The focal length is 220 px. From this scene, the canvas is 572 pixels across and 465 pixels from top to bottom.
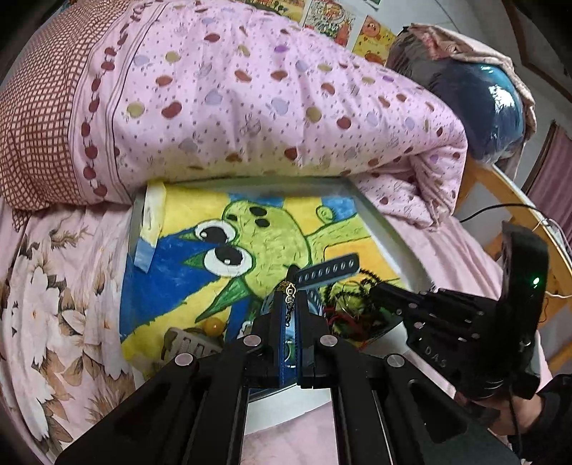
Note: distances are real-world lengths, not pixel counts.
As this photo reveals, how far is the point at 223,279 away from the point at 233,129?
15.1cm

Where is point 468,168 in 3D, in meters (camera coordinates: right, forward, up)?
(0.476, 0.405, 0.191)

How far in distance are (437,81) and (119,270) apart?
75.3cm

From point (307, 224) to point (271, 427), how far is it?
25.6 cm

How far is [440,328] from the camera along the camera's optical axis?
119 mm

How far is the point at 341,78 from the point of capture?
0.725 feet

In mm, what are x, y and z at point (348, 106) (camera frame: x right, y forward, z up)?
(73, 220, 161)

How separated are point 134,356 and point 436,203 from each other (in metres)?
0.530

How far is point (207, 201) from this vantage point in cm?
27.2

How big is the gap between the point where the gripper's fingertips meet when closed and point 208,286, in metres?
0.110

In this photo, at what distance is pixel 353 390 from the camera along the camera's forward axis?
5.0 cm

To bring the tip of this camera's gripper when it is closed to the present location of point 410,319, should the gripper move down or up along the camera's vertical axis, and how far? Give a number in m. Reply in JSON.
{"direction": "down", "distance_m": 0.026}

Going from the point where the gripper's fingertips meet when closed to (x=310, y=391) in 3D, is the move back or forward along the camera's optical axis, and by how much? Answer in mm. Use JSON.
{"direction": "forward", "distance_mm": 32}

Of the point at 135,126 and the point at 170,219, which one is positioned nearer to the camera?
the point at 135,126

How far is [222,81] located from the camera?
0.165 meters

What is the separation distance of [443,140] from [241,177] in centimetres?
34.7

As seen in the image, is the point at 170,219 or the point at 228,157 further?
the point at 170,219

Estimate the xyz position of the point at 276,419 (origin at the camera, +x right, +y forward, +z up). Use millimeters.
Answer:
(-9, 138, -148)

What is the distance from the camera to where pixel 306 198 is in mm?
346

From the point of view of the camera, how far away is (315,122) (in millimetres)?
216

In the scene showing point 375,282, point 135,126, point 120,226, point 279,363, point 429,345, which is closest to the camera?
point 279,363

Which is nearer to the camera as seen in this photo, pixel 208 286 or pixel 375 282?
pixel 208 286

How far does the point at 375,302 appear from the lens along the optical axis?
0.187 metres

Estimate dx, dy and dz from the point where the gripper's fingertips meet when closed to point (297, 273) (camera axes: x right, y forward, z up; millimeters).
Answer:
(8, 32, 11)

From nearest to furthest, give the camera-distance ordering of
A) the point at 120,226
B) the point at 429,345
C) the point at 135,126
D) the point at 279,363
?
the point at 279,363
the point at 429,345
the point at 135,126
the point at 120,226

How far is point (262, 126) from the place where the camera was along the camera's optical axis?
19.7cm

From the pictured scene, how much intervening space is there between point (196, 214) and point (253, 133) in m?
0.125
